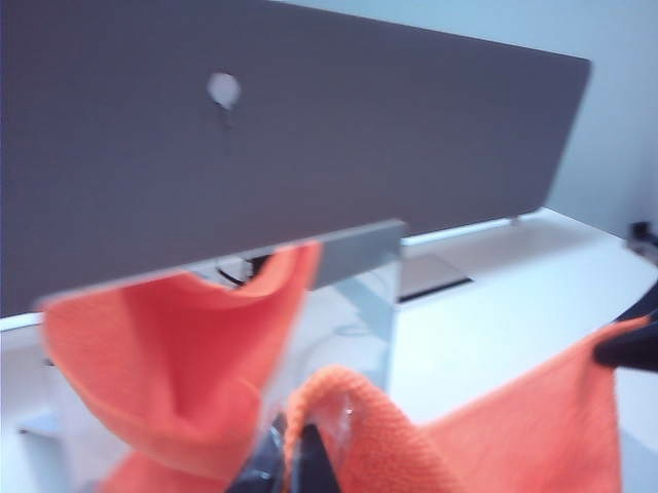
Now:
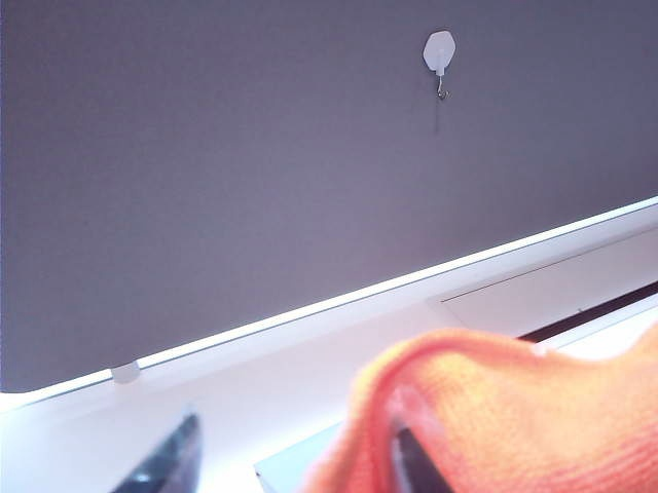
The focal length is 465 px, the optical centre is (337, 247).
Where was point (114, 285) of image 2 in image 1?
out of view
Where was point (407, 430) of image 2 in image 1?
on the gripper
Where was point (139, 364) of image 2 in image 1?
out of view
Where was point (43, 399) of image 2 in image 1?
out of view
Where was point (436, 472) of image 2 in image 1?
on the gripper
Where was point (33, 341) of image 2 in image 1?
out of view
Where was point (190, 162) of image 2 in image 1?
out of view
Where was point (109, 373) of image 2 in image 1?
out of view
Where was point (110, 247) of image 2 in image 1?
out of view
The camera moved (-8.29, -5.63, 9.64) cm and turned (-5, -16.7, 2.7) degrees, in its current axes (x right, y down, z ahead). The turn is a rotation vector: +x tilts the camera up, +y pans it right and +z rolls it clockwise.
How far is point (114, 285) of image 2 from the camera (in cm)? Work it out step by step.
Same point in image 1: out of view, so can't triangulate
Estimated depth ≈ 37.5 cm
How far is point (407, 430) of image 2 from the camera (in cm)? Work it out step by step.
Same point in image 1: it moves with the camera, so can't triangulate
Estimated depth ≈ 9.0 cm
